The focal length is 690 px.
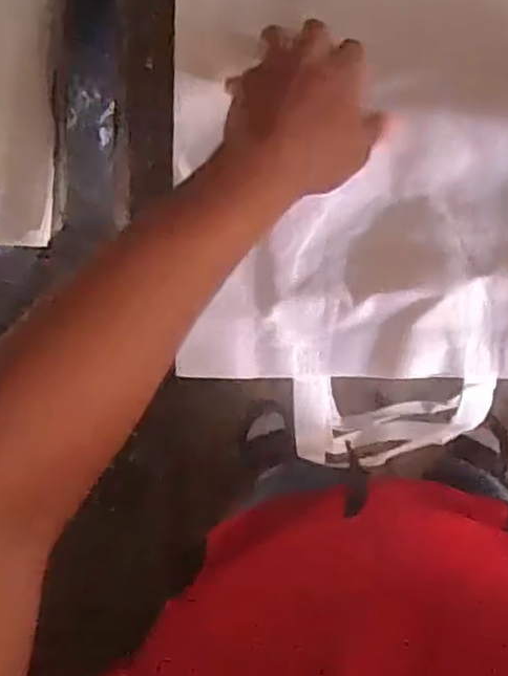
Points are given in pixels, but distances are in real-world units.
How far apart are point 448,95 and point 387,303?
0.518 ft

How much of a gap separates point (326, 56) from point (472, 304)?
0.651 ft

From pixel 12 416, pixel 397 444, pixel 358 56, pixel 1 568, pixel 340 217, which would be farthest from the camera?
pixel 397 444

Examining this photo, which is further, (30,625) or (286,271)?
(286,271)

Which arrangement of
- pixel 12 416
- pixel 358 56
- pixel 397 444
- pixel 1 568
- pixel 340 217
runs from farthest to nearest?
pixel 397 444
pixel 340 217
pixel 358 56
pixel 12 416
pixel 1 568

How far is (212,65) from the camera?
53.0 centimetres

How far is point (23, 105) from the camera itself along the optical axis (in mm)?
618

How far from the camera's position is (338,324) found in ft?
1.706

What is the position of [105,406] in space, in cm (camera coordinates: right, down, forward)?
(-6.3, 3.0, 30.7)

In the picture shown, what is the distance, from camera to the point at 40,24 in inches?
24.69

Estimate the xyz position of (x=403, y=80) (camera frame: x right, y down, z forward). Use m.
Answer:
(0.111, -0.187, 0.507)

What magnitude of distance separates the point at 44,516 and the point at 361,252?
31.5 cm

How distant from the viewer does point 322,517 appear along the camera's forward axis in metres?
0.470

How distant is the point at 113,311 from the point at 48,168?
0.380 metres

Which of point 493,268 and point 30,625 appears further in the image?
point 493,268

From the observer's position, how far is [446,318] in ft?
1.642

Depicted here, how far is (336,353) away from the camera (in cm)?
52.7

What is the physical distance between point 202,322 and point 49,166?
236 millimetres

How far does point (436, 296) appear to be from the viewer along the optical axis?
19.58 inches

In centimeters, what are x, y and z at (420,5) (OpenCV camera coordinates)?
(12.2, -23.8, 50.3)

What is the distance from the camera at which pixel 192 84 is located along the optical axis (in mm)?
532

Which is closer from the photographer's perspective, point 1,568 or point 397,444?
point 1,568

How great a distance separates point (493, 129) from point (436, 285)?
0.402ft
